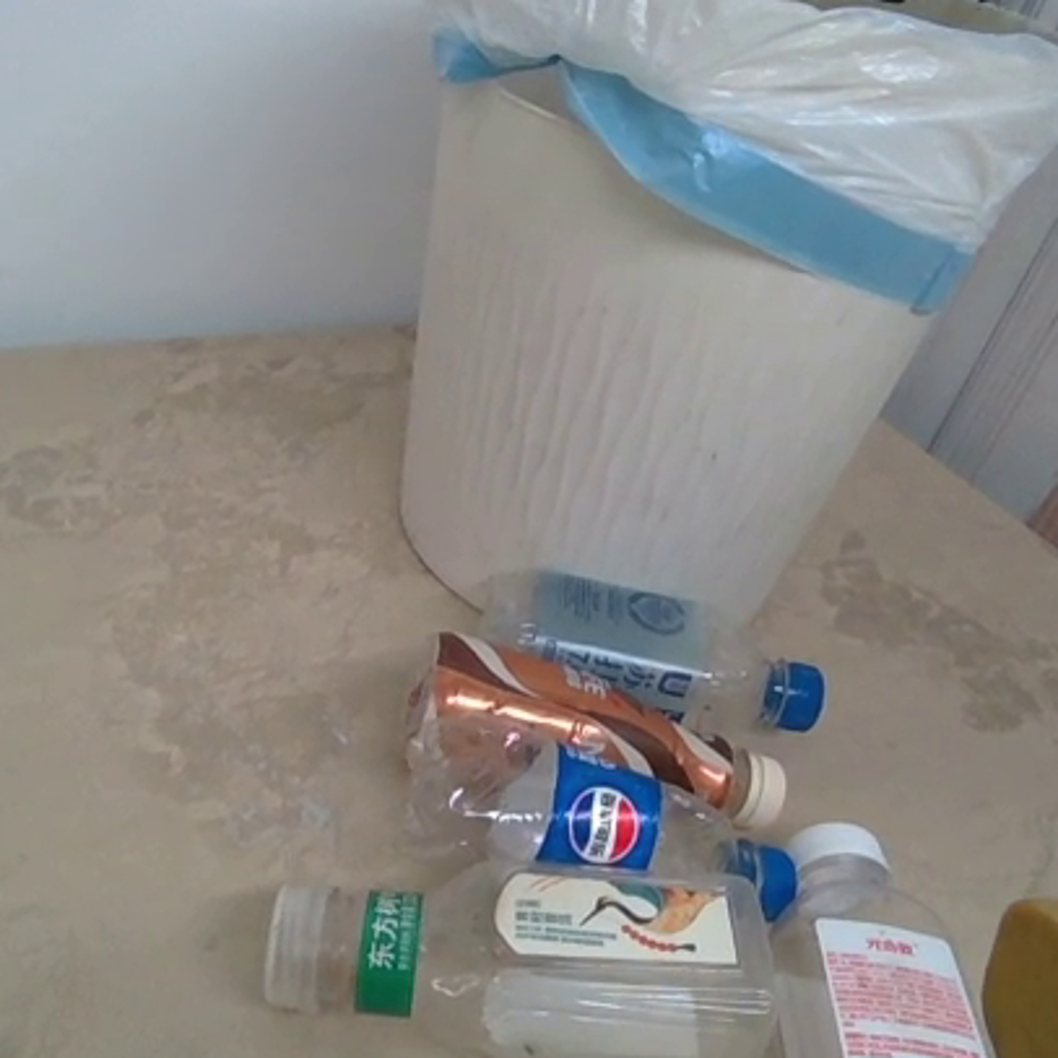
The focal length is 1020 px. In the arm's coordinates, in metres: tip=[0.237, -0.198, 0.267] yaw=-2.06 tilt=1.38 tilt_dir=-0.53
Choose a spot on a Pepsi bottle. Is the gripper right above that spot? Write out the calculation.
Pepsi bottle: pixel (601, 817)
Going straight down, the gripper lands: below the picture
Offset right in the picture ≈ 0.087 m
Offset up in the picture ≈ 0.184 m
Picture right, in the arm's axes = (cos(yaw), sin(yaw)) = (cos(-2.06), sin(-2.06)) = (-0.470, -0.883)
Picture up, in the arm's axes = (-sin(yaw), cos(yaw)) = (0.883, -0.470)
Move = offset right · picture right + offset up · picture up = 0.087 · (-0.470, -0.883) + 0.184 · (0.883, -0.470) = (0.122, -0.163) m
Target = tip + move = (0.237, -0.198) + (0.122, -0.163) = (0.359, -0.361) m
Distance to move = √(0.122² + (-0.163)²) = 0.204 m
Lined up (within 0.02 m)? 0.204 ≥ 0.02, so no
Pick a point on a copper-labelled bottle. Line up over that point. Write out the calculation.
Copper-labelled bottle: pixel (593, 729)
Going straight down, the gripper lands: below the picture
Offset right in the picture ≈ 0.091 m
Offset up in the picture ≈ 0.234 m
Picture right, in the arm's axes = (cos(yaw), sin(yaw)) = (cos(-2.06), sin(-2.06)) = (-0.470, -0.883)
Picture up, in the arm's axes = (-sin(yaw), cos(yaw)) = (0.883, -0.470)
Move = offset right · picture right + offset up · picture up = 0.091 · (-0.470, -0.883) + 0.234 · (0.883, -0.470) = (0.164, -0.190) m
Target = tip + move = (0.237, -0.198) + (0.164, -0.190) = (0.401, -0.388) m
Distance to move = √(0.164² + (-0.190)²) = 0.251 m
Lined up before the move (within 0.02 m)? 0.251 ≥ 0.02, so no
